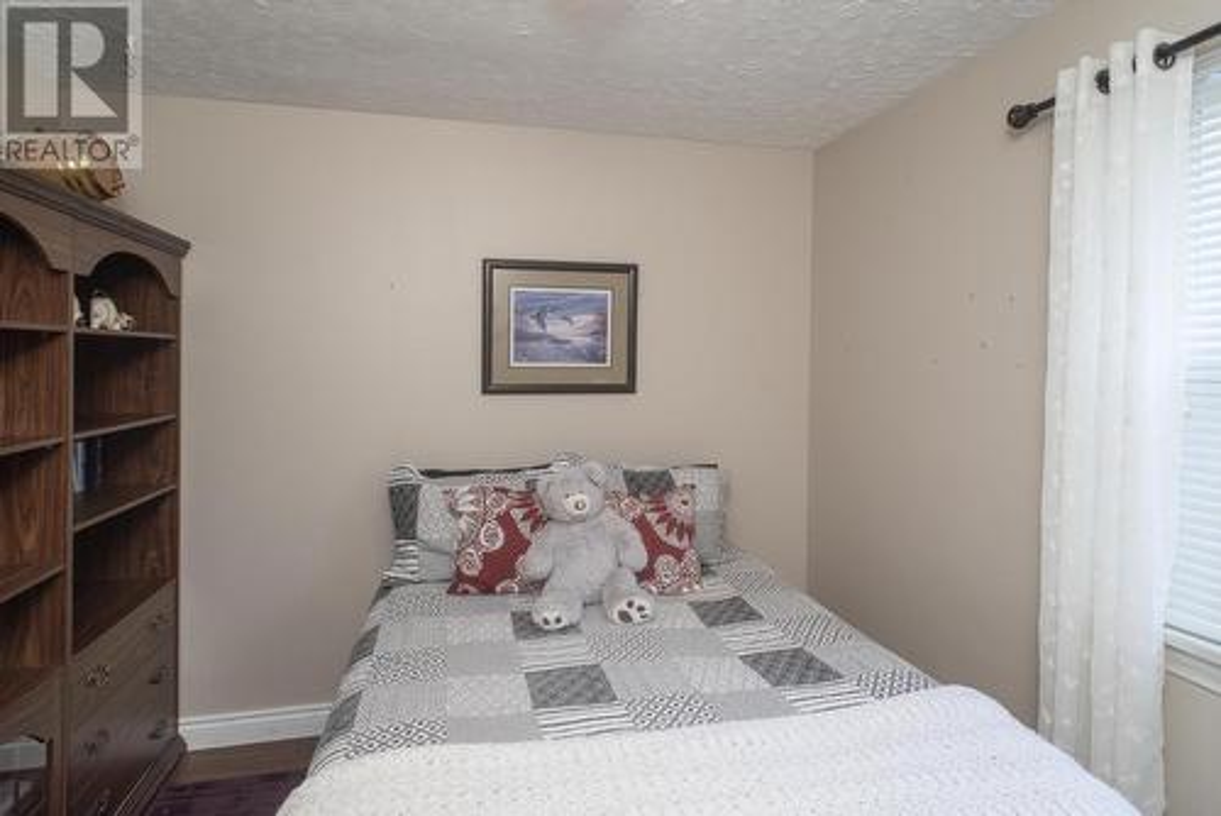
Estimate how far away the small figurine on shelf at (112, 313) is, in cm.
215.0
